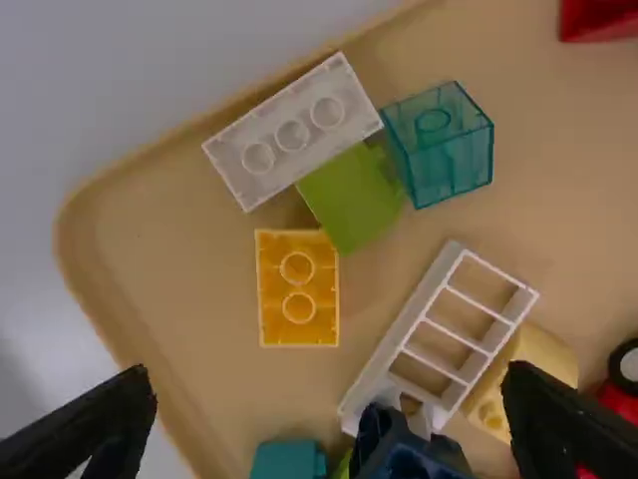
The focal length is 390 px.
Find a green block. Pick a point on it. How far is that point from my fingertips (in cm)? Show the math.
Where the fingertips would meet: at (329, 384), depth ~ 9.5 cm
Green block: at (349, 200), depth ~ 14.3 cm
Ahead = object depth - fingertip depth = 14.3 - 9.5 = 4.8 cm
Right of the fingertips ~ 0.8 cm
Down from the fingertips ~ -5.0 cm
Distance = sqrt(ahead**2 + right**2 + down**2) = sqrt(4.8**2 + 0.8**2 + (-5.0)**2) = 7.0 cm
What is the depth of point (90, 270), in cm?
17.8
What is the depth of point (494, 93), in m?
0.160
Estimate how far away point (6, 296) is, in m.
0.185
